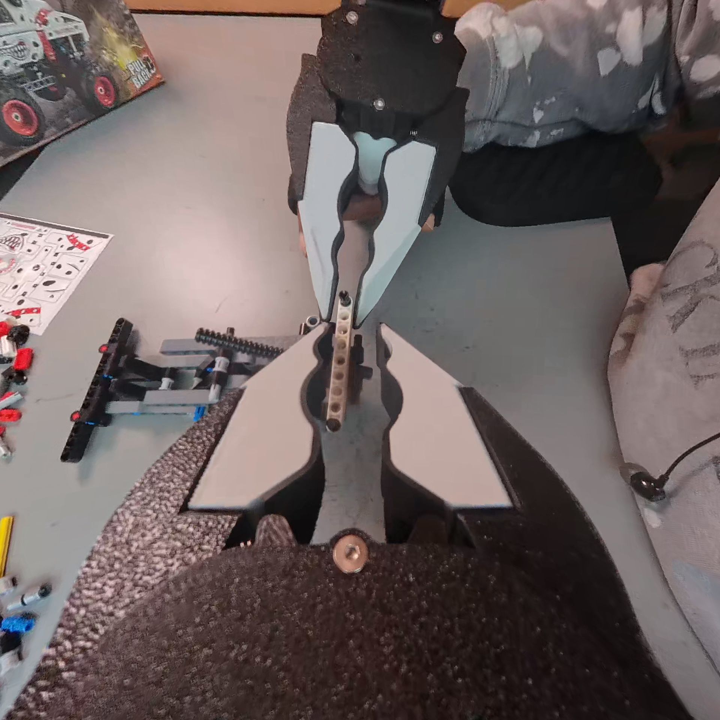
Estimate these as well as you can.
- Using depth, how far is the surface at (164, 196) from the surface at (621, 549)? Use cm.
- About 45.2 cm, straight-line.
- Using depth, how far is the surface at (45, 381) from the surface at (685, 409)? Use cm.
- About 41.3 cm, straight-line.
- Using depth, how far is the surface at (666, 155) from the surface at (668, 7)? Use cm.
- About 12.2 cm, straight-line.
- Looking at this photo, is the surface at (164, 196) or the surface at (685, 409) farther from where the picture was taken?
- I'd go with the surface at (164, 196).
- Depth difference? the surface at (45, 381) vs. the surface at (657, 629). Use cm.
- It's 6.6 cm farther away.
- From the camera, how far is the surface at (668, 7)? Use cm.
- Somewhere near 21.9 cm.
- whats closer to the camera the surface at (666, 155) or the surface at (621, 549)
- The surface at (621, 549) is closer.
